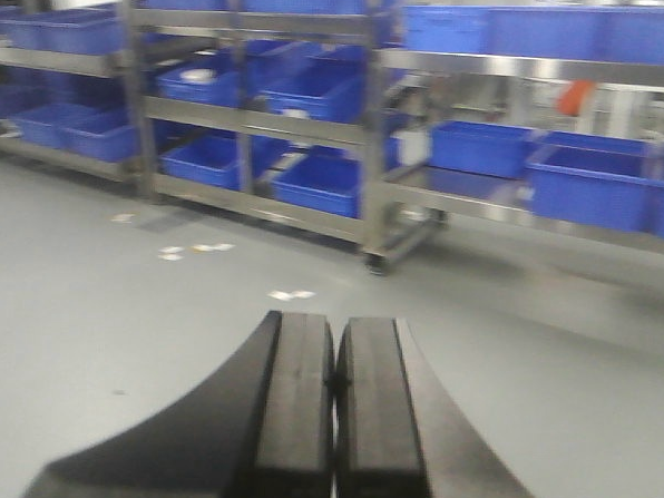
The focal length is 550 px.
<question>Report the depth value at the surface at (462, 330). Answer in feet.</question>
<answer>Estimated at 6.2 feet.</answer>
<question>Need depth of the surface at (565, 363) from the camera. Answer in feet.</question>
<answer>5.6 feet.</answer>
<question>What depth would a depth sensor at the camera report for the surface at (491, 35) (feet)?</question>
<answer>Close to 5.5 feet.</answer>
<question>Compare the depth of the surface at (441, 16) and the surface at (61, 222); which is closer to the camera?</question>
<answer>Should be the surface at (441, 16).</answer>
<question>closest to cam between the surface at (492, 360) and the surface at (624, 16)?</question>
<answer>I'd say the surface at (624, 16).</answer>
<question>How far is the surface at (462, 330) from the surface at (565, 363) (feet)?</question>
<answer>Around 1.1 feet.</answer>
